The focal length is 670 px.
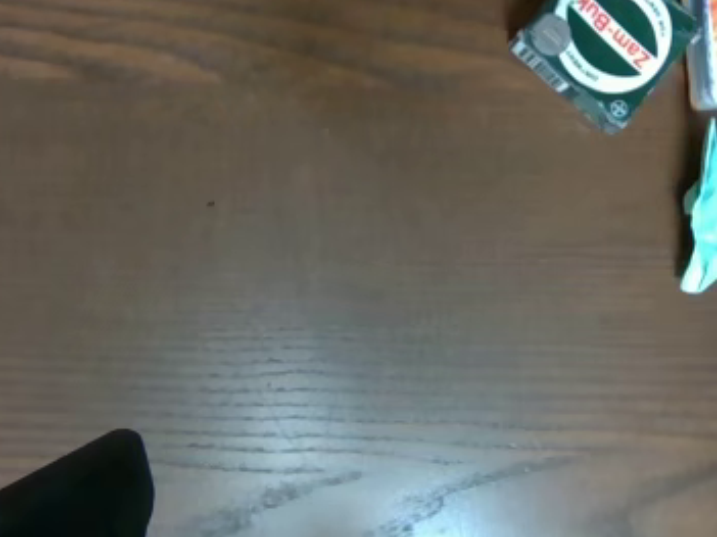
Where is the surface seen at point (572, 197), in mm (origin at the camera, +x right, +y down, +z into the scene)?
(104, -35, 310)

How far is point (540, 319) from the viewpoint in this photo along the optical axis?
317 mm

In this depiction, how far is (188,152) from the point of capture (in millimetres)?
310

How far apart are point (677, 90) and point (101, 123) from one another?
0.882 feet

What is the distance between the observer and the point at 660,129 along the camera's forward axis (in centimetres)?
30.6

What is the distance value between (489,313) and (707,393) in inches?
4.85

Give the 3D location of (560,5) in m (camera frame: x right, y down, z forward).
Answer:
(0.088, -0.116, 0.276)

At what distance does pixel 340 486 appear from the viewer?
1.070 feet

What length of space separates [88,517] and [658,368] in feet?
0.96

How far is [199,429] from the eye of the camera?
1.061 ft

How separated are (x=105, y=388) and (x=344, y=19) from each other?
7.82 inches

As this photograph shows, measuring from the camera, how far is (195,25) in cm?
30.3

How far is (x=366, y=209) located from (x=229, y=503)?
151 mm

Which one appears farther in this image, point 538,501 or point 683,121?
point 538,501

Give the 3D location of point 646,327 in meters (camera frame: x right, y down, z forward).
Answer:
(0.144, 0.030, 0.317)

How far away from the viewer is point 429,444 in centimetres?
32.4

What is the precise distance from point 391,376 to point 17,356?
16.5 centimetres

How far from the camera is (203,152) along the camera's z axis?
30.9cm

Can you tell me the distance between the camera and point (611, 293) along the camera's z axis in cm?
31.5
